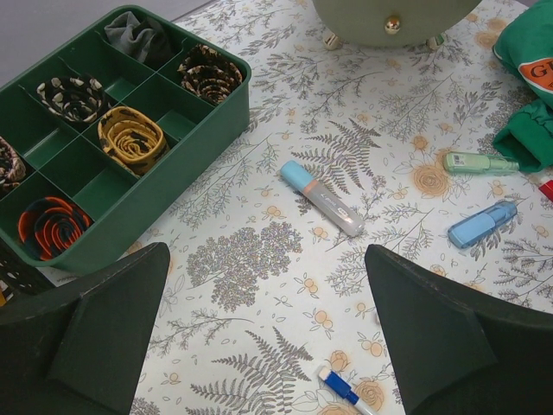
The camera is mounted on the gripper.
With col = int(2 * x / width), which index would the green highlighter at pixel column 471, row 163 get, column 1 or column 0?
column 1
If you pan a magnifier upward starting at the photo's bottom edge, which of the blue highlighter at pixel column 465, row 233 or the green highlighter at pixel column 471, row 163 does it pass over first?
the blue highlighter
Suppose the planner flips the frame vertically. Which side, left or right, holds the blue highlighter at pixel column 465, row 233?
right
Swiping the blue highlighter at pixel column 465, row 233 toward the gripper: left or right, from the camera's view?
left
